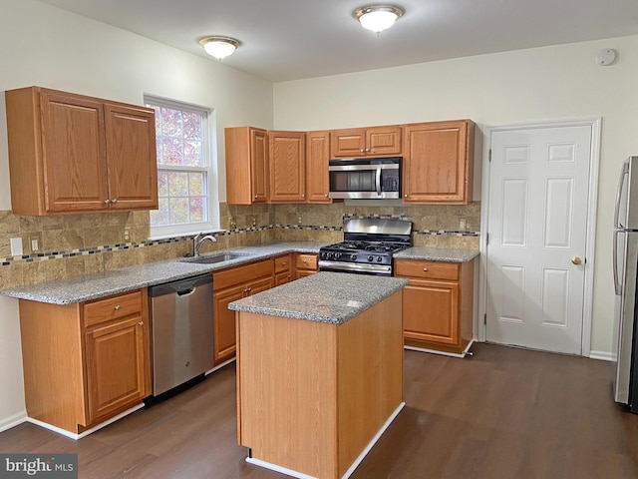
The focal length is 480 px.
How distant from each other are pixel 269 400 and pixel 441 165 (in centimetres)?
273

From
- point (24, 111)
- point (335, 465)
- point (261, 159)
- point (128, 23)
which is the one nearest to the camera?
point (335, 465)

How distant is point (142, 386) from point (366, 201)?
2.88 meters

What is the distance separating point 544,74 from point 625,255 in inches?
73.3

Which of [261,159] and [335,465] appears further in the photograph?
[261,159]

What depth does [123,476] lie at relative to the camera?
2.45 meters

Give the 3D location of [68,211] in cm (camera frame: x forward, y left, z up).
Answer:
(296, 156, 18)

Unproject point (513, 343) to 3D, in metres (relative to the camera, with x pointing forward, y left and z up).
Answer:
(4.45, -1.82, -0.97)

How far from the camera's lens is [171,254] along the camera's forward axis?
13.6 feet

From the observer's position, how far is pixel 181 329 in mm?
3441

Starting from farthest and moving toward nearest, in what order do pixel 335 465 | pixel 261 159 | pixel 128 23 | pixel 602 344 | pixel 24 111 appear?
pixel 261 159, pixel 602 344, pixel 128 23, pixel 24 111, pixel 335 465

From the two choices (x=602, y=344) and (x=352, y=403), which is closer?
(x=352, y=403)

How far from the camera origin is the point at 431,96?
15.2 ft

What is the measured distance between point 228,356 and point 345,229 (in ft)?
6.22

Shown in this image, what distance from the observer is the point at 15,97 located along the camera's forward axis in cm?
284

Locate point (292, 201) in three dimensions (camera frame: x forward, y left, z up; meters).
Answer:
(5.04, 0.28, 0.41)

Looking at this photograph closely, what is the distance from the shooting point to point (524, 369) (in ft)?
12.7

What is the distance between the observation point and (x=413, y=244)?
484 cm

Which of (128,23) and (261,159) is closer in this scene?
(128,23)

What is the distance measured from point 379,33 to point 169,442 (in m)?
3.21

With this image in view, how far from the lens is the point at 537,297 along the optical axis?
4.31 m

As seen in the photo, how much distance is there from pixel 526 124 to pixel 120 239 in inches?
140

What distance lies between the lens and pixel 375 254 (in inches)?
170
